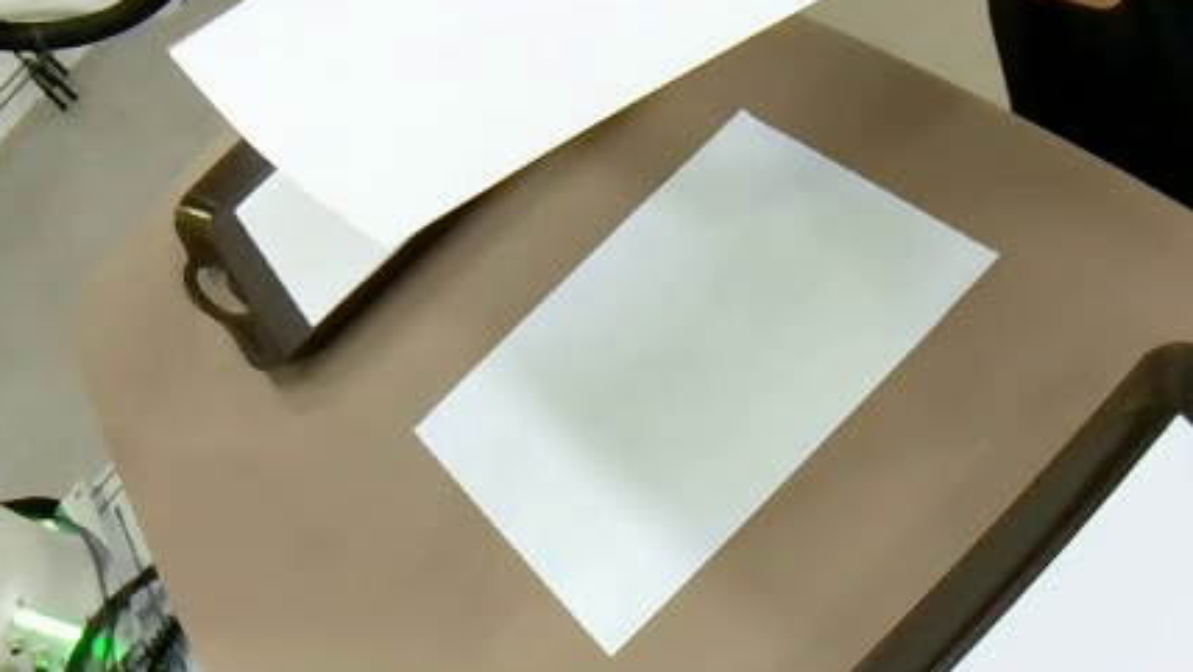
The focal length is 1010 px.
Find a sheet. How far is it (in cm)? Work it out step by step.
Position in the image: (731, 324)
Edges: (513, 542), (869, 185)
Apparent span = √((869 - 513)² + (542 - 185)²) = 504 px
Physical span ≈ 29.1 cm
Depth = focal length × physical span / apparent span = 1010 × 29.1 / 504 = 58.3 cm
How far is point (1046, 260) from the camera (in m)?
0.51
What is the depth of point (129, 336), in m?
0.79
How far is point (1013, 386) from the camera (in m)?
0.48
